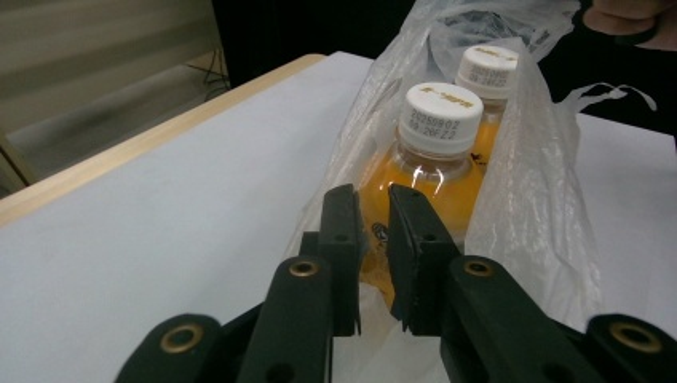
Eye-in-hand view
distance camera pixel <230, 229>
around 0.300 meters
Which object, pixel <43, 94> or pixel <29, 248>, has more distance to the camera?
pixel <43, 94>
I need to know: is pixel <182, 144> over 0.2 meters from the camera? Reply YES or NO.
YES
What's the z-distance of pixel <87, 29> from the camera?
around 1.232 meters
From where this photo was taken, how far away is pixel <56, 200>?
around 0.315 meters
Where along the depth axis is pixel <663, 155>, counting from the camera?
around 0.415 meters
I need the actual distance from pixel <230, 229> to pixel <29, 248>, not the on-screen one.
around 0.157 meters
